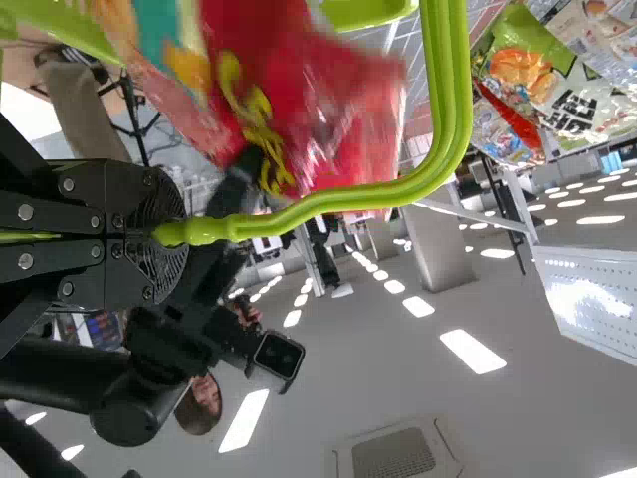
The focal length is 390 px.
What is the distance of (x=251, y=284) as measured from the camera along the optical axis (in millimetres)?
8881

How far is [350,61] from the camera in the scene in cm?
17.8

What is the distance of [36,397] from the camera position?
0.43m

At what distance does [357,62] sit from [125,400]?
38.3 centimetres

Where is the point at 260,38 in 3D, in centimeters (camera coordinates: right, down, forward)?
(-2.6, -9.0, 17.7)

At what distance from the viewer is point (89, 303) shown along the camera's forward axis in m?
0.14

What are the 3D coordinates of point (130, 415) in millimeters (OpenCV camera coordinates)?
(-186, 180, 385)

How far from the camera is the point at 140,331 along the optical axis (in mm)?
320

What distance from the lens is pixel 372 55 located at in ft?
0.58

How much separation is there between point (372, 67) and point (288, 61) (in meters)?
0.04

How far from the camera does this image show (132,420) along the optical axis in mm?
386

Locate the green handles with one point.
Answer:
[443, 149]

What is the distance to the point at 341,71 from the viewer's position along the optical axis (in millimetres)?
179
